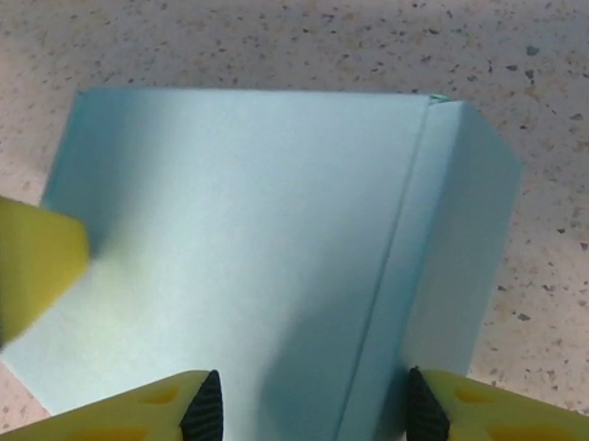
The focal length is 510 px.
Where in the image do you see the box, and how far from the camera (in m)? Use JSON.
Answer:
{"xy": [252, 227], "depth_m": 0.117}

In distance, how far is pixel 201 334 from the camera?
120 mm

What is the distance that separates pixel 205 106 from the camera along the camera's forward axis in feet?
0.458

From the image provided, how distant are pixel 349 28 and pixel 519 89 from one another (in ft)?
0.241

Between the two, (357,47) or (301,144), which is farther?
(357,47)

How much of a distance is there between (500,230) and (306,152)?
0.056m

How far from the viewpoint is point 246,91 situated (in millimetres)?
132

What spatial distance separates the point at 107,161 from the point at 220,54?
0.315ft

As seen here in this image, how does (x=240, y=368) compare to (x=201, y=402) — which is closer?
(x=201, y=402)

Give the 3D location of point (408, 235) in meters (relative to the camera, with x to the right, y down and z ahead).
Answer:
(0.021, 0.003, 0.094)

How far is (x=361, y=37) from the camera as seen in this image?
209 millimetres

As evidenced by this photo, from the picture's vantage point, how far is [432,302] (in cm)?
10.1

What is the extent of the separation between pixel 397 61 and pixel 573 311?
112mm

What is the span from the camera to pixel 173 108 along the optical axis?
0.149 meters

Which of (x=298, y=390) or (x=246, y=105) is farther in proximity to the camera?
(x=246, y=105)

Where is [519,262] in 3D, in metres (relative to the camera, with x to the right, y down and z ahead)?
(0.078, 0.015, 0.176)

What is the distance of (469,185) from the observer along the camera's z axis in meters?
0.104

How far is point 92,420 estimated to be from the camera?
72 millimetres
